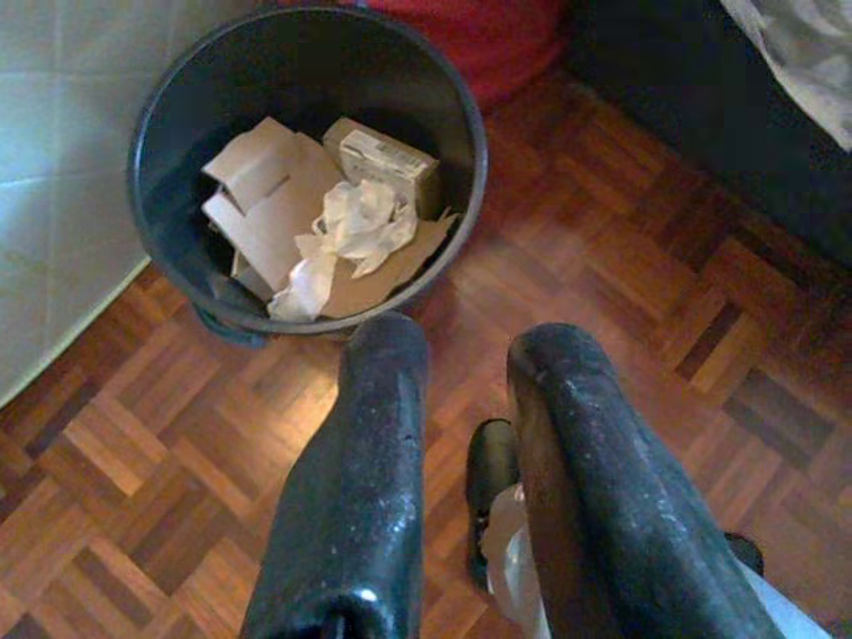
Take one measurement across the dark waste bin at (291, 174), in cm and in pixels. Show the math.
Real size: about 28.7 cm
Edges: (142, 241), (470, 96)
Size in pixels = sqrt((470 - 142)^2 + (241 - 96)^2) = 359 px
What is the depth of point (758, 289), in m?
0.686
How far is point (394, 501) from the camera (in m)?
0.059
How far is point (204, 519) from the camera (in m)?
0.646
